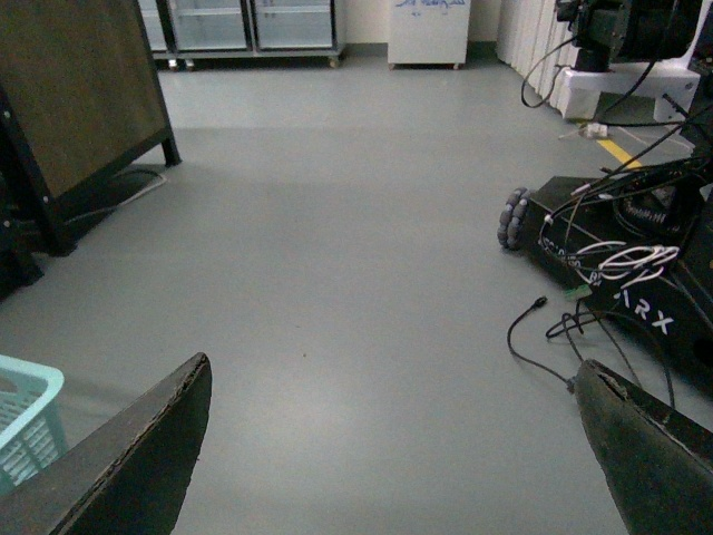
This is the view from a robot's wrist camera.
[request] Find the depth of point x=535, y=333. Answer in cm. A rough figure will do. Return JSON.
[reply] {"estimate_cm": 88}
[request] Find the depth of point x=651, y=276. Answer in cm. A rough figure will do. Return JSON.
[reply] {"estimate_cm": 75}
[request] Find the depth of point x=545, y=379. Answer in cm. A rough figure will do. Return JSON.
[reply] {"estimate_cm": 78}
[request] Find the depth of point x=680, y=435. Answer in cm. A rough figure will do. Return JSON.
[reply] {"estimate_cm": 7}
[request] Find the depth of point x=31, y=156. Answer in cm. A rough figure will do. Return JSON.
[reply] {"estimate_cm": 107}
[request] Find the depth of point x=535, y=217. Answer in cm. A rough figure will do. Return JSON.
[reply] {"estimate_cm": 100}
